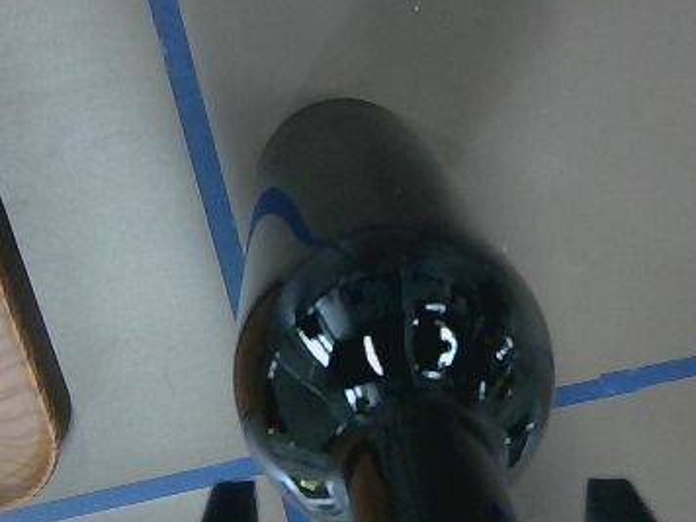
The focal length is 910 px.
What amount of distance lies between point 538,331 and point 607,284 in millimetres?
186

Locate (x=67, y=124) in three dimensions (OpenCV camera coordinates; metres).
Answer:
(-0.103, -0.050, 0.331)

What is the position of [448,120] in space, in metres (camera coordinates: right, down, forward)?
(0.038, -0.054, 0.342)

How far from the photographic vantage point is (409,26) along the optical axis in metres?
0.327

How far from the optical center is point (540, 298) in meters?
0.374

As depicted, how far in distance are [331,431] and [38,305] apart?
211mm

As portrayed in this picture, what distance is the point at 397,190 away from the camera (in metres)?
0.234

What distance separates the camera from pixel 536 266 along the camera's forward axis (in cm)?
36.9

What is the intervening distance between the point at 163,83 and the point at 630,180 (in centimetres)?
18.5

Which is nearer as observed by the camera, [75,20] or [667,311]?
[75,20]

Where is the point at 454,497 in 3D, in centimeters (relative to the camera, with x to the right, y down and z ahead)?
(1.7, 3.8, 14.8)

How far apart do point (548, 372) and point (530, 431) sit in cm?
1.4

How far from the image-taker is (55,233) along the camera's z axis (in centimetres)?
34.6

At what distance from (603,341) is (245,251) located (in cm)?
15.5

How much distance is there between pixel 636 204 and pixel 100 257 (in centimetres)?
21.2

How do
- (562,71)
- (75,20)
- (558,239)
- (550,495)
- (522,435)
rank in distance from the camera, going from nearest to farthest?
(522,435)
(75,20)
(562,71)
(558,239)
(550,495)

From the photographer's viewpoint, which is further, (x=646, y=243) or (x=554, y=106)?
(x=646, y=243)

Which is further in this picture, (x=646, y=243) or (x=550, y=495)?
(x=550, y=495)

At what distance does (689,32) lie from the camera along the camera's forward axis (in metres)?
0.337

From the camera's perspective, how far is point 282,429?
19.2 centimetres

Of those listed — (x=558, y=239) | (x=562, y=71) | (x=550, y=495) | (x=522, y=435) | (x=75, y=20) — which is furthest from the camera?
(x=550, y=495)

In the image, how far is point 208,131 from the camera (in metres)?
0.336

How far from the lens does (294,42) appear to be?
0.326m
